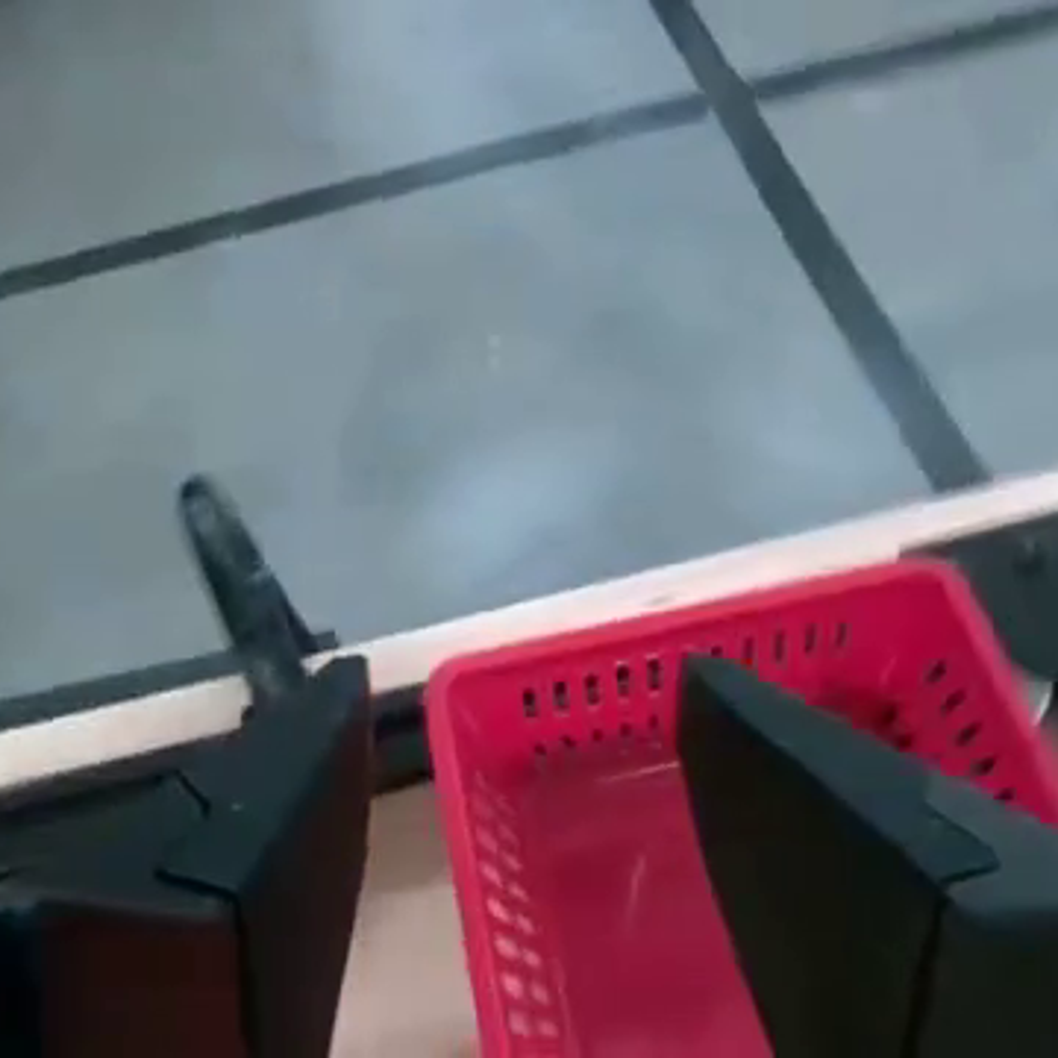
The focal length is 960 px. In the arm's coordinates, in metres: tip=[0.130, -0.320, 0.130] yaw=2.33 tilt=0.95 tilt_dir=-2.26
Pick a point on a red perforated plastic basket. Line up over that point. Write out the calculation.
Red perforated plastic basket: at (621, 871)
Where the gripper would land: (591, 926)
Error right in the image ≈ 0.007 m
Error up in the image ≈ 0.012 m
Image right, in the arm's axes = (cos(yaw), sin(yaw)) = (cos(2.33), sin(2.33)) = (-0.688, 0.725)
Image up, in the arm's axes = (-sin(yaw), cos(yaw)) = (-0.725, -0.688)
Move = error right × image right + error up × image up = 0.007 × (-0.688, 0.725) + 0.012 × (-0.725, -0.688) = (-0.014, -0.003) m
Target = tip + move = (0.130, -0.320) + (-0.014, -0.003) = (0.116, -0.323) m
Length of the move = √((-0.014)² + (-0.003)²) = 0.014 m
Lined up before moving (within 0.02 m)? 0.014 < 0.02, so yes
